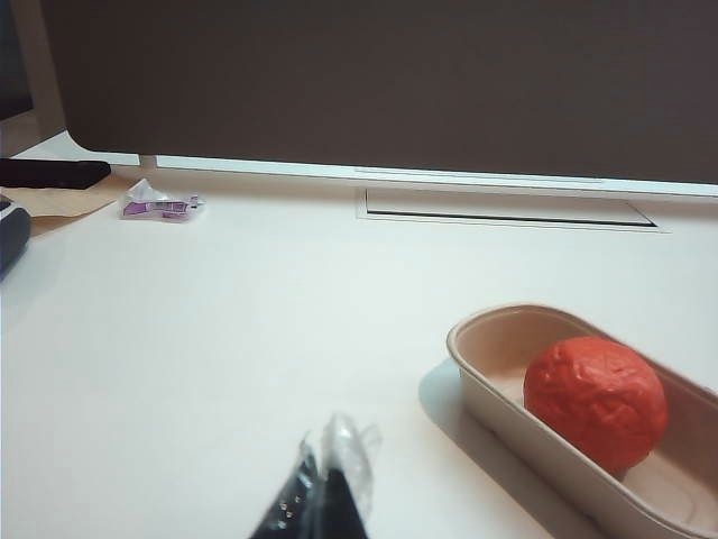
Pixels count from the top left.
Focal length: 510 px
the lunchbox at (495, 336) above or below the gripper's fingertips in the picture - Above.
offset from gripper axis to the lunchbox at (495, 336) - 3.8 in to the right, then 5.4 in down.
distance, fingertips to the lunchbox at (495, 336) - 11.2 in.
